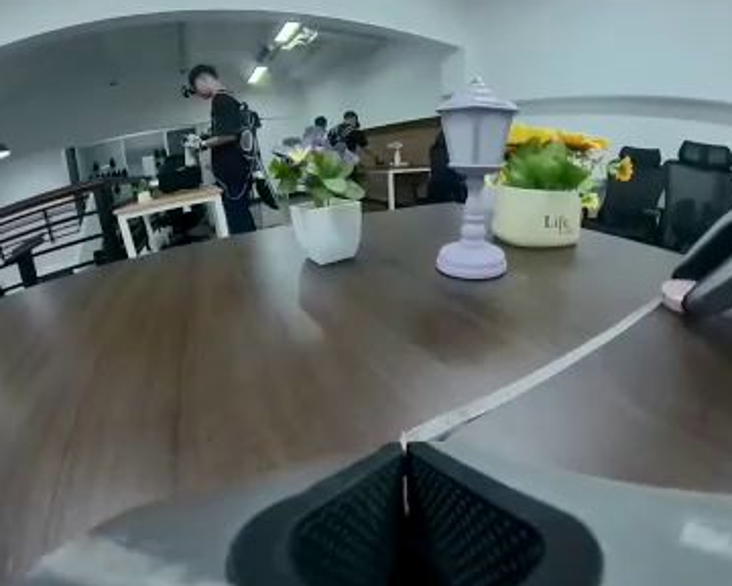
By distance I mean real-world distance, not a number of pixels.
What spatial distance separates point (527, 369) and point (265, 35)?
18.857ft

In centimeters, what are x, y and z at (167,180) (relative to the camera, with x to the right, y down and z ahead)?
(-207.2, -115.3, 280.5)

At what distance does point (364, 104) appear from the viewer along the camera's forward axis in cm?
465.7

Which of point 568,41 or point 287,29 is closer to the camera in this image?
point 568,41

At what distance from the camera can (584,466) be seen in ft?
0.334

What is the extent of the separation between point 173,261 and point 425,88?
4184 mm

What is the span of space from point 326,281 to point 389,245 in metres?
0.141

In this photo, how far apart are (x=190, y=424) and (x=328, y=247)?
9.21 inches

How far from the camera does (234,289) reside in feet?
1.037

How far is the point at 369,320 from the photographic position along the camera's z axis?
239 millimetres

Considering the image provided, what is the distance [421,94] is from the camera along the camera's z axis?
11.837ft

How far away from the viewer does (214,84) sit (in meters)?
1.813

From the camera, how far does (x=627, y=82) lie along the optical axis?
160.1 centimetres

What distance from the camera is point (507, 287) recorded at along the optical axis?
0.270m

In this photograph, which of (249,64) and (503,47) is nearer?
(503,47)

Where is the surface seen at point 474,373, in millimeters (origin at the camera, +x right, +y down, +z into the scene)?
(64, 48, 170)

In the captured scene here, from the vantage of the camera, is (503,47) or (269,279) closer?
(269,279)

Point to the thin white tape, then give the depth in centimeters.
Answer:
[550,367], 16.5 centimeters
